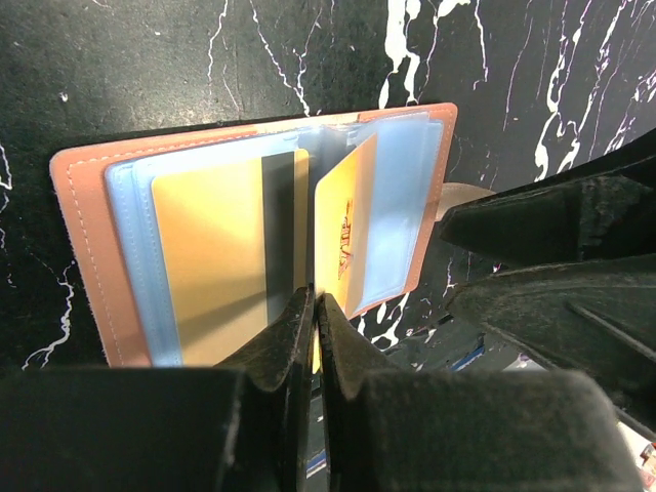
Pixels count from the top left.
<question>What's the spatial distance between the point at x=536, y=353 and the point at x=380, y=317?
A) 11 cm
B) 6 cm</question>
<answer>A</answer>
<question>how far the point at x=180, y=39 from the point at x=319, y=293
A) 5 cm
B) 9 cm</question>
<answer>B</answer>
<question>whats closer to the camera the point at x=180, y=39 or the point at x=536, y=353
A) the point at x=180, y=39
B) the point at x=536, y=353</question>
<answer>A</answer>
<question>I want to know how far the point at x=319, y=293 is from the camera.
A) 7 cm
B) 29 cm
C) 15 cm
D) 59 cm</question>
<answer>C</answer>
